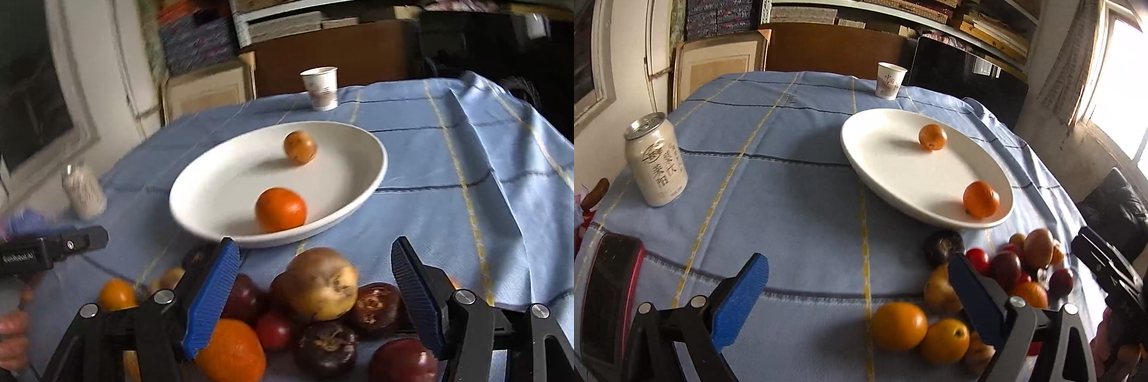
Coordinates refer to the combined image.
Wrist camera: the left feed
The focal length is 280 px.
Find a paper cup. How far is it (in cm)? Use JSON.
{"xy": [322, 88], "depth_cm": 55.8}
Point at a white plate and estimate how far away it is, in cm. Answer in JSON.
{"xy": [224, 188], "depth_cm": 35.3}
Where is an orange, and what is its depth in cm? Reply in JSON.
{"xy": [280, 209], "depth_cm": 23.1}
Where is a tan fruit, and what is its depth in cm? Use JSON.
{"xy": [320, 283], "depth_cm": 14.9}
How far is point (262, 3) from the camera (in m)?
1.253
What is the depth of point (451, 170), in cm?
30.9
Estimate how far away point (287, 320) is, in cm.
16.4
